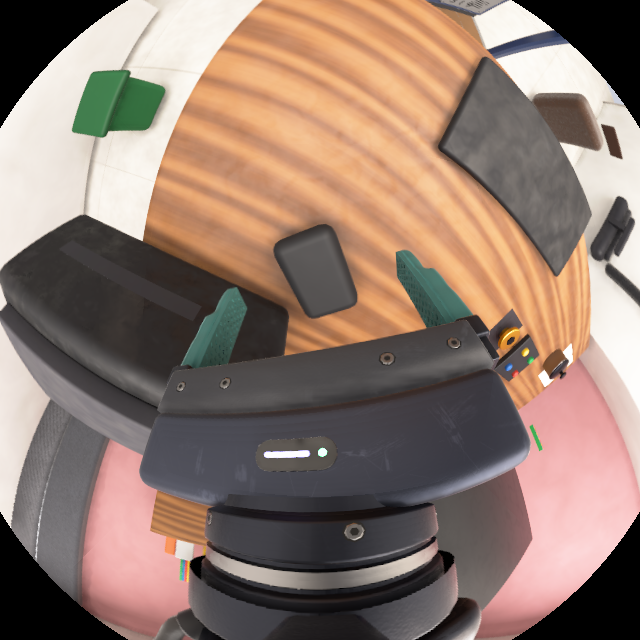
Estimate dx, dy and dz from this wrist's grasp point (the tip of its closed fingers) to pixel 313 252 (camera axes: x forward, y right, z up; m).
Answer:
(0.130, -0.006, 0.060)

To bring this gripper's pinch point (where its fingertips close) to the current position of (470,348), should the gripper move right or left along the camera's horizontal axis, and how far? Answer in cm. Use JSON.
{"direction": "right", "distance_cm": 4.5}

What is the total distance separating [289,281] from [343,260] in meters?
0.08

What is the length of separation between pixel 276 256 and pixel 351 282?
0.11 meters

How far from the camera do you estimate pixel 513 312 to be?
0.39 metres

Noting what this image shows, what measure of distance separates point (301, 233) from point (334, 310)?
0.13 m

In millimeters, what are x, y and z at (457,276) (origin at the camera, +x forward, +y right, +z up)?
(340, 242, 77)

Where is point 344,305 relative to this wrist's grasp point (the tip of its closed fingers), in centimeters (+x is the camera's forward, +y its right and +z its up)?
(18.4, 3.9, -0.5)

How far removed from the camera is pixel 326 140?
0.707 feet

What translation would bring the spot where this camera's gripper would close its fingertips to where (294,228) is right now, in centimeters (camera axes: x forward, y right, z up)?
(14.2, -3.3, 9.9)

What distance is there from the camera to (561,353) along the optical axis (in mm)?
489

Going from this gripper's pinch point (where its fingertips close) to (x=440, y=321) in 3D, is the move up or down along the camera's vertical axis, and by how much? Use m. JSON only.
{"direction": "down", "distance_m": 0.028}

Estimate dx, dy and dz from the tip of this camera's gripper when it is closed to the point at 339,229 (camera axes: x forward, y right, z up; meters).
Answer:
(0.144, 0.030, 0.099)

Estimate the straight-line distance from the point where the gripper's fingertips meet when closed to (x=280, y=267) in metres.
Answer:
0.17

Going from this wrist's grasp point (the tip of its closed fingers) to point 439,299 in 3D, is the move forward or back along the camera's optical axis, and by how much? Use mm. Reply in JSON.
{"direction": "back", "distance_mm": 59}

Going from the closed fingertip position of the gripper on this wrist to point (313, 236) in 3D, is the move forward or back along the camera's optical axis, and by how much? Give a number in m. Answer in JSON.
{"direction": "forward", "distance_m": 0.118}

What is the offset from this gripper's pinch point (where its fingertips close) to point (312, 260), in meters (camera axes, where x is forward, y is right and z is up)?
(0.137, -0.007, 0.051)

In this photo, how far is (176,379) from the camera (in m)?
0.07

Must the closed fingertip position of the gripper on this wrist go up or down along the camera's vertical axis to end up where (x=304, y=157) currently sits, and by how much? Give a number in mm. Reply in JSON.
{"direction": "up", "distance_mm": 176}

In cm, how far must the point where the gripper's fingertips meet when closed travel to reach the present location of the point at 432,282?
7.7
